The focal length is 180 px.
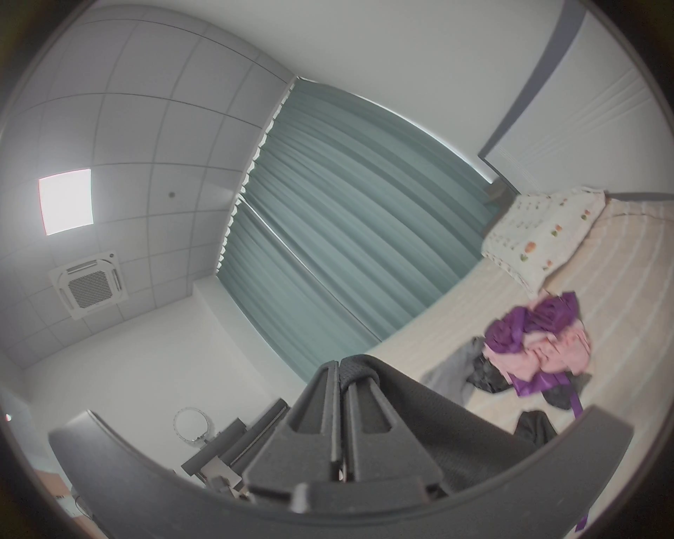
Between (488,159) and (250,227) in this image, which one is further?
(250,227)

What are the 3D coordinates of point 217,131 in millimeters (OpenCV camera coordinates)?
(-1231, -1424, 1376)

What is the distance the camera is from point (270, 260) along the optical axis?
223.4 cm

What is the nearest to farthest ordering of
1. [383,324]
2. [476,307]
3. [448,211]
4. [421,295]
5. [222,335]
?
[476,307], [448,211], [421,295], [383,324], [222,335]

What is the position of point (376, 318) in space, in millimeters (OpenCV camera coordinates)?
(402, 482, 1769)

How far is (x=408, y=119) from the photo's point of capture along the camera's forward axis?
45.07 inches

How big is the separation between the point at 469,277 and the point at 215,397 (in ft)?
10.63

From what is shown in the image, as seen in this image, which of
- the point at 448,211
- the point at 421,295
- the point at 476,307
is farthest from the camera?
the point at 421,295

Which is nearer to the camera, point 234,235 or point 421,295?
point 421,295

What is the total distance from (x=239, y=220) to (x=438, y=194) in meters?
2.43

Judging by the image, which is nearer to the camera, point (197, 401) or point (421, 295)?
point (421, 295)

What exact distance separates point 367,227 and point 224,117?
185.1 cm

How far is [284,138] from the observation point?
1.71 m

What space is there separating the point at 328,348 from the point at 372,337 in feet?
2.14

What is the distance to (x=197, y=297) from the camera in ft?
8.77

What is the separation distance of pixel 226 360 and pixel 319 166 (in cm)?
297.5

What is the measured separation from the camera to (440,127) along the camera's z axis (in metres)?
0.92

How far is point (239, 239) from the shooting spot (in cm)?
244.7

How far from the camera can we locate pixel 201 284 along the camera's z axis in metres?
2.72

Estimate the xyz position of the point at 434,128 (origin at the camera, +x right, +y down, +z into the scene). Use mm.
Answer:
(703, -1015, 1004)

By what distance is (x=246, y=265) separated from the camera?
2.50m

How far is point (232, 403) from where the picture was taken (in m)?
2.03

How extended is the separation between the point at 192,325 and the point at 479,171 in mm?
4064
